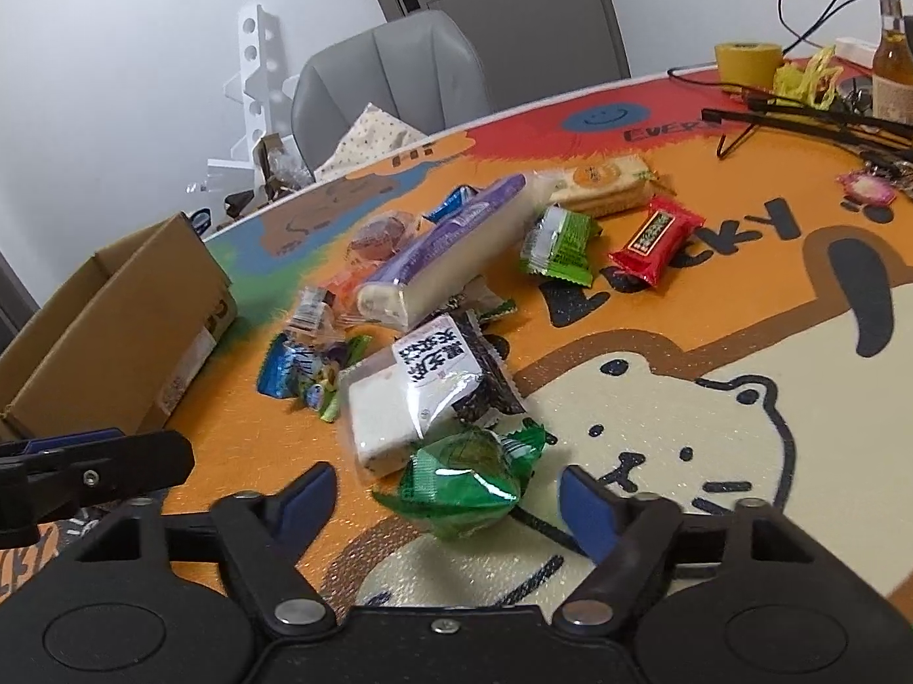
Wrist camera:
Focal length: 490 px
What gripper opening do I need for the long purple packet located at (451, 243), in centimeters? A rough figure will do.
3 centimeters

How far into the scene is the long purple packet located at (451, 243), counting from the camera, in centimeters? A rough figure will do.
24 centimeters

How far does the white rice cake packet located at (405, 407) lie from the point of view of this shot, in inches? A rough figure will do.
8 inches

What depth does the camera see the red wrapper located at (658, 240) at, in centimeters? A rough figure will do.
23 centimeters

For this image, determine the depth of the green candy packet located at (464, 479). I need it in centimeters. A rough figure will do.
15 centimeters

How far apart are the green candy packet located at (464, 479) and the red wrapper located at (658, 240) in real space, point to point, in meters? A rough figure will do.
0.17 meters

